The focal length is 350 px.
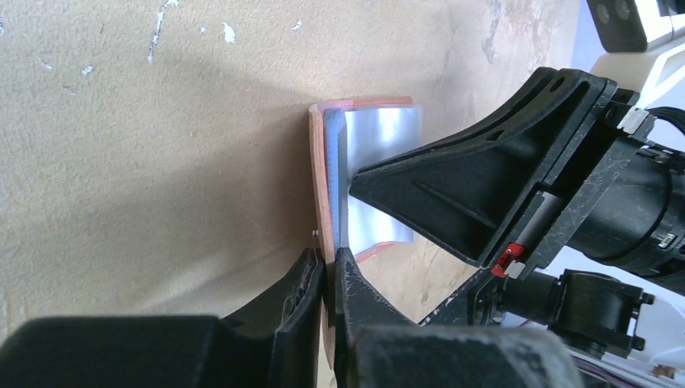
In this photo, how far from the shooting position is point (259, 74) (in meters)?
0.153

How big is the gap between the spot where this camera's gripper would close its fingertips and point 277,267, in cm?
4.6

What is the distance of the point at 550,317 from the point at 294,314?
0.427 meters

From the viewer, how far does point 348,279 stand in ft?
0.337

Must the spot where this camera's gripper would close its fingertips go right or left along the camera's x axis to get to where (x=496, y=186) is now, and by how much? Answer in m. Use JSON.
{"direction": "right", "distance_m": 0.080}

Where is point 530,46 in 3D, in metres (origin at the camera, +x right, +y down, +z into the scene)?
(0.217, -0.179, 0.409)

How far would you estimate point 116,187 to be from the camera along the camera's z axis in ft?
0.394

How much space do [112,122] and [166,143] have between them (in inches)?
0.73

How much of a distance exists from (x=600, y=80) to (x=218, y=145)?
0.526 feet

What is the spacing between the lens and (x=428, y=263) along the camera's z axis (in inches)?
12.45

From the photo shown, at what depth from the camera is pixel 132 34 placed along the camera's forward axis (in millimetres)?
115

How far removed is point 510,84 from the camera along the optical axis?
15.03 inches

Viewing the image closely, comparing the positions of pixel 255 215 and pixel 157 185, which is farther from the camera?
pixel 255 215

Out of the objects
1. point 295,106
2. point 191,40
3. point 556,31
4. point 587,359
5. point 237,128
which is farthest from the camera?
point 556,31

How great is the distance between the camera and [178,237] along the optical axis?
14.0 cm

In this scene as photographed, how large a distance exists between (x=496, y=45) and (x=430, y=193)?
0.237m

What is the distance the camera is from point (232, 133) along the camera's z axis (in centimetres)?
14.9

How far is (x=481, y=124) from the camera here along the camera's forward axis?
18.9 centimetres

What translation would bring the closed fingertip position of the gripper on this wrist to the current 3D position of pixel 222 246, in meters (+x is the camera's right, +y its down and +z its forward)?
(-0.049, -0.003, 0.007)

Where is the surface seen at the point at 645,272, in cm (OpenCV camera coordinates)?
(14.7, 3.7, 17.0)

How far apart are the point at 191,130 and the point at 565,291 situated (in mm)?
435

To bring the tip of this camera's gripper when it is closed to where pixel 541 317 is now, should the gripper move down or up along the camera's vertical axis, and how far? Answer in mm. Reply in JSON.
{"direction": "down", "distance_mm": 118}

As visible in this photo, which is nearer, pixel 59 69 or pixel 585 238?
pixel 59 69

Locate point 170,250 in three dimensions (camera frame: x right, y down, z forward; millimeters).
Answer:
(-71, 21, 138)

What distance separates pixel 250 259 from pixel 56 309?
2.89 inches

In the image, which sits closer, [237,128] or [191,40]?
[191,40]

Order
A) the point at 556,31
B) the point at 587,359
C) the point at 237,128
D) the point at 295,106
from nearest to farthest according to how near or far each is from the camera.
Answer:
the point at 237,128, the point at 295,106, the point at 587,359, the point at 556,31
